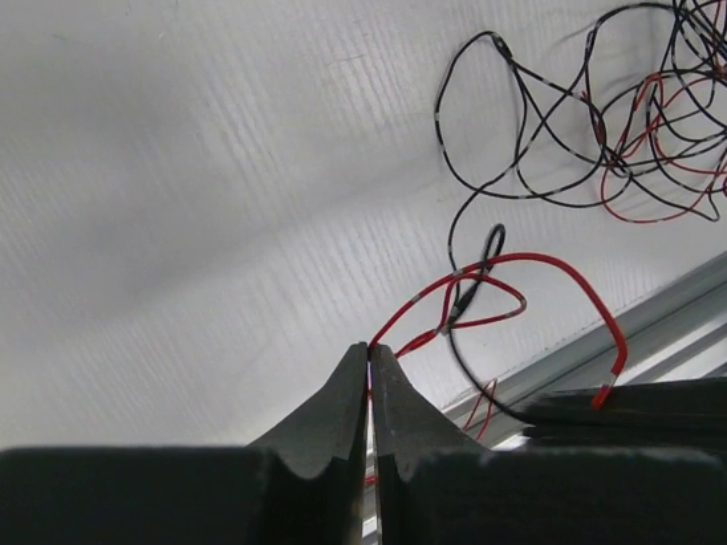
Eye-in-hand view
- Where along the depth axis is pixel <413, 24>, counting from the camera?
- 21.4 cm
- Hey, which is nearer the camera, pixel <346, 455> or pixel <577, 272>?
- Pixel <346, 455>
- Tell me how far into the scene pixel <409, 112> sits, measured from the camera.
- 22.3 cm
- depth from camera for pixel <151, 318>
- 21.2 cm
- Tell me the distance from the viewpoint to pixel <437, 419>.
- 8.7 cm
